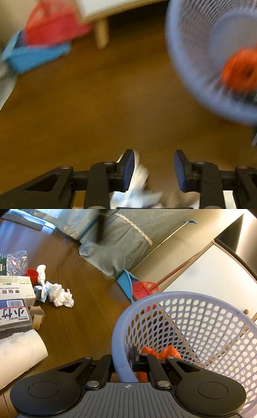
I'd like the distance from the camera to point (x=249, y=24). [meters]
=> 0.303 metres
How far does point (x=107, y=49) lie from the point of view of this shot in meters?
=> 0.580 metres
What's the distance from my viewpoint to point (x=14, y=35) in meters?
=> 0.691 metres
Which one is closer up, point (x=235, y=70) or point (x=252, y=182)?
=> Point (x=252, y=182)
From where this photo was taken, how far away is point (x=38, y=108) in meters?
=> 0.507 metres
